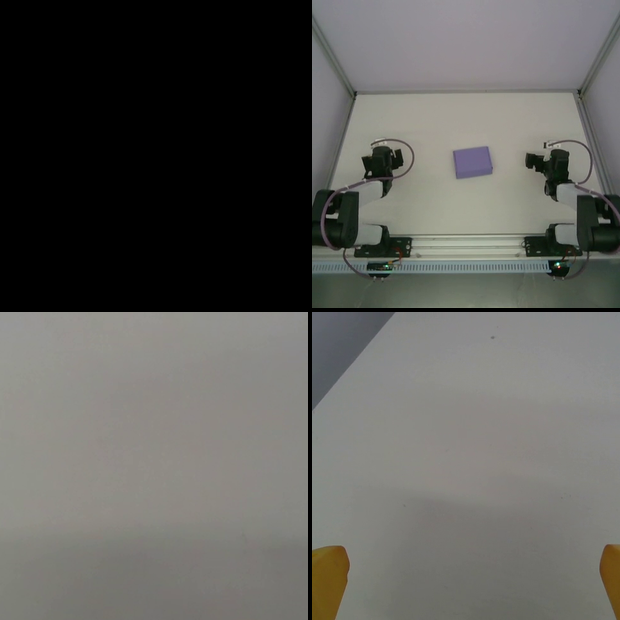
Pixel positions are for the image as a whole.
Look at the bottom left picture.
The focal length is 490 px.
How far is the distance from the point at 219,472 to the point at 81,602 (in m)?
0.068

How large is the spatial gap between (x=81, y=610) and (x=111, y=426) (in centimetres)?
7.3

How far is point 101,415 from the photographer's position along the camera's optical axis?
195 millimetres

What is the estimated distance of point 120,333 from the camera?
218mm

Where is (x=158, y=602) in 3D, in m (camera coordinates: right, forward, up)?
(0.001, 0.155, -0.044)

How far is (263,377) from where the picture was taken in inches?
7.97

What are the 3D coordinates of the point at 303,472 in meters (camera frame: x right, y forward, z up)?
(0.054, 0.179, -0.003)

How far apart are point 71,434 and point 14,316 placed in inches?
3.02

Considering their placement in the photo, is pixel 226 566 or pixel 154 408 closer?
pixel 226 566

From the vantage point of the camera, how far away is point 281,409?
19.4 cm

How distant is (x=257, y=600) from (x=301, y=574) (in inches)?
0.68

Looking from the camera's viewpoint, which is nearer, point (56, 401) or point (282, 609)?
point (282, 609)

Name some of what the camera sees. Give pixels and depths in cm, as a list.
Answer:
- table [135, 581]: 15.9 cm

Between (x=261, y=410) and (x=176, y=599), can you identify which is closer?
(x=176, y=599)

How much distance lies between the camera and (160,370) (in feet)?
0.676

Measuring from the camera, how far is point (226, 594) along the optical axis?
15.7 cm

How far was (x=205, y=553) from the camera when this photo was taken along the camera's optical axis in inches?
6.46

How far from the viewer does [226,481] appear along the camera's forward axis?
0.178 meters
